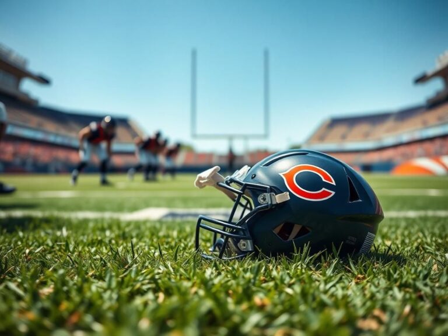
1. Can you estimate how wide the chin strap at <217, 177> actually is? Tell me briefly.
Close to 61 mm.
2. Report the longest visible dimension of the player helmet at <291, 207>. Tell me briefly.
It's 310 mm long.
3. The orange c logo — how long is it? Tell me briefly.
I make the orange c logo about 98 mm.
